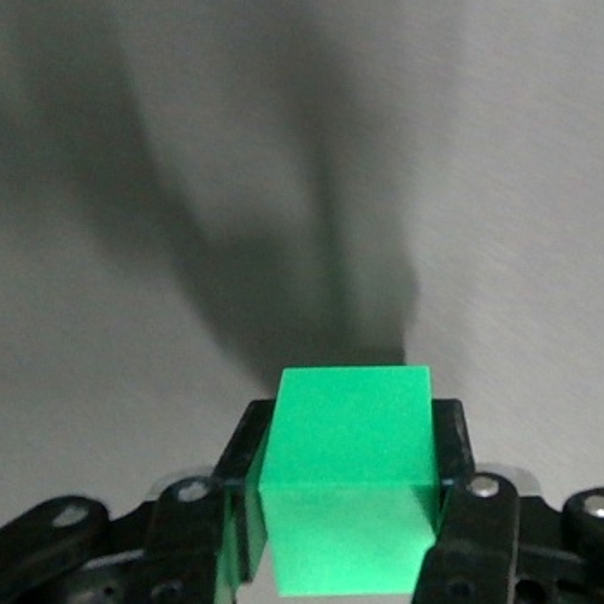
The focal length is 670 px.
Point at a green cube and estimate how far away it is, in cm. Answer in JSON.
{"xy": [349, 482], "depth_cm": 12.5}
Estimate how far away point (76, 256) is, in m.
0.148
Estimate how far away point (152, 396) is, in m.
0.169
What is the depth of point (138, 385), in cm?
16.7
